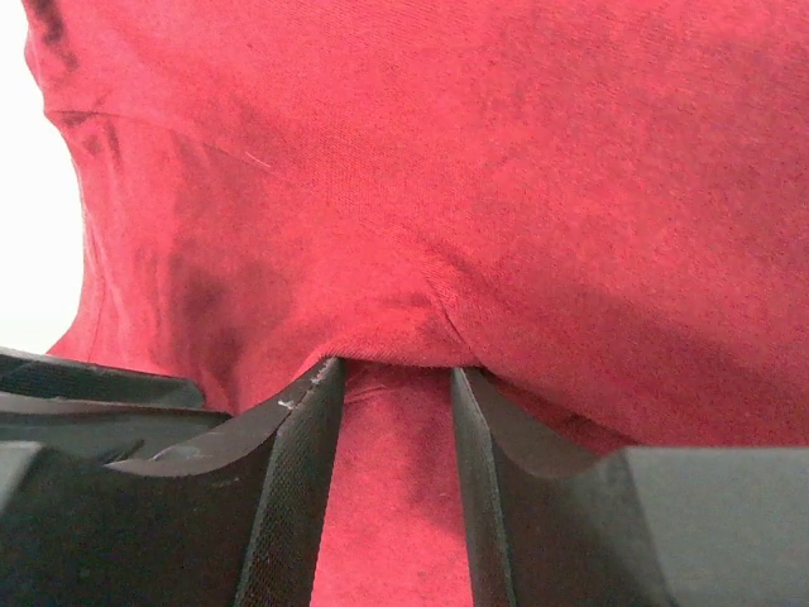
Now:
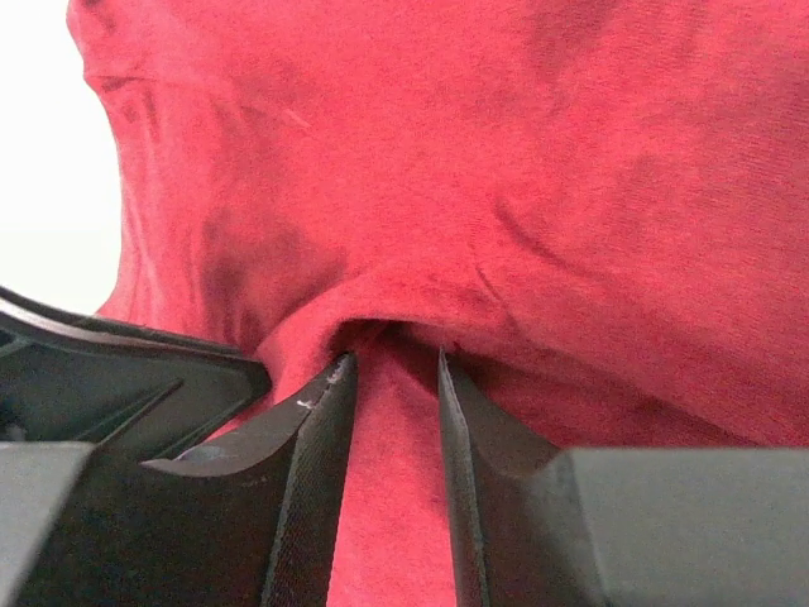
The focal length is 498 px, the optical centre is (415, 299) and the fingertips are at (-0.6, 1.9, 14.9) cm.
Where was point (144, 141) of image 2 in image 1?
[107, 173]
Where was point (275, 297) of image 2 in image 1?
[243, 324]
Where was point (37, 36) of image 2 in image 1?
out of view
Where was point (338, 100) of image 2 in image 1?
[296, 143]
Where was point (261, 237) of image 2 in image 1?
[226, 268]
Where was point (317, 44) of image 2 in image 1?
[275, 89]
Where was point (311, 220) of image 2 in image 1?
[275, 253]
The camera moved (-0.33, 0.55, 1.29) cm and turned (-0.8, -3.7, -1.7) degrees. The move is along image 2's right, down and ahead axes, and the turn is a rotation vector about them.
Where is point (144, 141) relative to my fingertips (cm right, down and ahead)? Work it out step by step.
Same point in image 1: (107, 173)
Lens distortion: small
Without the rotation = (107, 173) rotated by (0.8, 3.7, 1.7) degrees = (153, 162)
Shift in y = 162 - 141 = 21 px
Pixels from centre = 162 - 299 = -137 px
Depth = (focal length · move down - pixels from centre · move ahead) / shift = (498 · 0.55 - (-137) · 1.29) / 21 = (273.9 - (-176.73)) / 21 = 450.63 / 21 = 21.5 cm
Right of the camera ≈ -11.9 cm
Down from the camera ≈ -7.0 cm
Offset = (right, down, depth) - fingertips = (-11.9, -7.0, 21.5) - (-0.6, 1.9, 14.9) = (-11.3, -8.9, 6.6) cm
Between the fingers? no
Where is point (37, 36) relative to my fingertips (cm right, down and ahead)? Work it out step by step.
Same point in image 1: out of view, so can't triangulate
Estimated depth ≈ 25.6 cm
Right of the camera ≈ -19.7 cm
Down from the camera ≈ -13.7 cm
Offset = (right, down, depth) - fingertips = (-19.7, -13.7, 25.6) - (-0.6, 1.9, 14.9) = (-19.1, -15.6, 10.7) cm
Between the fingers? no
